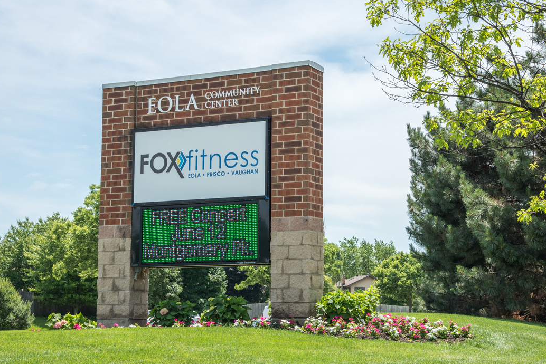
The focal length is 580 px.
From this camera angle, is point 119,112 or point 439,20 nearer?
point 439,20

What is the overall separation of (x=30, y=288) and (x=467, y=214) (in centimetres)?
4343

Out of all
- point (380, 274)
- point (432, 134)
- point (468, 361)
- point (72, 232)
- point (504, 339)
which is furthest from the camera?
point (380, 274)

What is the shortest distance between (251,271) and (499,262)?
30.2 metres

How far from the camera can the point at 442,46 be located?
353 inches

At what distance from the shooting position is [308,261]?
11.6 metres

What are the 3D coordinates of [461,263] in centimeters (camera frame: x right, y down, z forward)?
(669, 289, 2043)

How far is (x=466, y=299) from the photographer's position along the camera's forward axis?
20.3 metres

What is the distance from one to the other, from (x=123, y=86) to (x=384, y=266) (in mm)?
45903

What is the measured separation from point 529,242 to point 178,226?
10.8 m

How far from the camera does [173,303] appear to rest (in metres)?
12.7

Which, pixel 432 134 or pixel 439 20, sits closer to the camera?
pixel 439 20

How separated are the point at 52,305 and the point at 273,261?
3859cm

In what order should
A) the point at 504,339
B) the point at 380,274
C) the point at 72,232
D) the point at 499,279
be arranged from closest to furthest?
the point at 504,339 < the point at 499,279 < the point at 72,232 < the point at 380,274

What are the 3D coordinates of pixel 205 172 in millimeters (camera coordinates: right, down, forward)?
(-1421, -196, 12322)

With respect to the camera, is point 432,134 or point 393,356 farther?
point 432,134

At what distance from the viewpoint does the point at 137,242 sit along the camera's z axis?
12565 mm

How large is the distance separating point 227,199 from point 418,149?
44.2 ft

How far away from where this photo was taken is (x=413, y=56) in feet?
30.5

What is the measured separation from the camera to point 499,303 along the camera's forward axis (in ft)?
61.6

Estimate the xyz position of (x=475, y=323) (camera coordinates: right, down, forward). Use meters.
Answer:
(4.78, 3.35, 13.62)

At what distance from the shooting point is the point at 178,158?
1262 centimetres

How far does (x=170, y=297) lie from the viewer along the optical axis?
146ft
